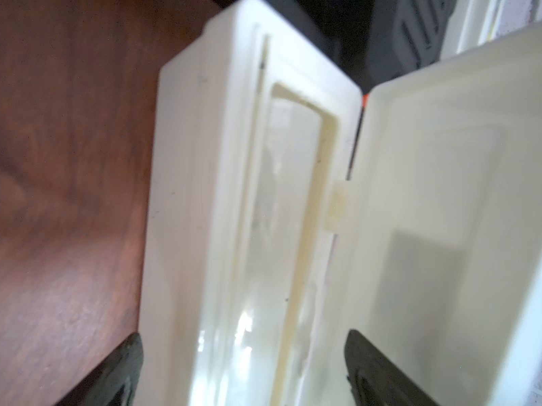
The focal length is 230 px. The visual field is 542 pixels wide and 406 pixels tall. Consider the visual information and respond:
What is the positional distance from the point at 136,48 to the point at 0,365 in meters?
0.16

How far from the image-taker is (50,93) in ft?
0.30

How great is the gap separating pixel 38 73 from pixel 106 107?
0.086ft

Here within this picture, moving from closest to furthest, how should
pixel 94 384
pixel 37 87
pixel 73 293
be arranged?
1. pixel 94 384
2. pixel 37 87
3. pixel 73 293

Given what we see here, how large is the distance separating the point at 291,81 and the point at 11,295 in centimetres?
15.2

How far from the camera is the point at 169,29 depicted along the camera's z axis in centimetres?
12.1

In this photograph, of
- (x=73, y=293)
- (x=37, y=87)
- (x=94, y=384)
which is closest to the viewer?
(x=94, y=384)

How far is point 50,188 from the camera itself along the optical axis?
9.6 centimetres

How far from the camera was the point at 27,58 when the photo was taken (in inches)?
3.30

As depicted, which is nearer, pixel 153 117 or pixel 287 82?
pixel 287 82

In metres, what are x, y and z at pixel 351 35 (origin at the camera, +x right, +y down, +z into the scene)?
(0.046, -0.092, 0.142)

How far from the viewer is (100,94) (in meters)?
0.10

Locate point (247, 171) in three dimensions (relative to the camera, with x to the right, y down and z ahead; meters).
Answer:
(-0.009, -0.011, 0.082)

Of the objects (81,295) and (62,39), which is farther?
(81,295)

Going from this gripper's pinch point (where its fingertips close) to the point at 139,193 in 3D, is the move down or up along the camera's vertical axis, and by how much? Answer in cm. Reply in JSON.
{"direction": "up", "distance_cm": 5.7}

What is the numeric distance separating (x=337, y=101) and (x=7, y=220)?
0.16 metres

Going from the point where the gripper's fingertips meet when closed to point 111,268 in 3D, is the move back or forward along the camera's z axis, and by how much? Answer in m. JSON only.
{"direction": "forward", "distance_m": 0.027}

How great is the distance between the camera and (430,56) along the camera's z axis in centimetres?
18.7

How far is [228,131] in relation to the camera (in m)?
0.07

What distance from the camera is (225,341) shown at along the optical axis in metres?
0.09

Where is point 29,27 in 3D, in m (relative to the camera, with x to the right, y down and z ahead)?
(-0.098, -0.067, 0.083)

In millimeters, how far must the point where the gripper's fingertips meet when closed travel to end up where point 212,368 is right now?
18

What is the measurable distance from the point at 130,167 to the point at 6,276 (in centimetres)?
7.1

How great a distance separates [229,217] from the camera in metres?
0.08

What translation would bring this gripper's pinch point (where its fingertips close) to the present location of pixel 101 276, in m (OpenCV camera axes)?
(-0.085, -0.013, 0.024)
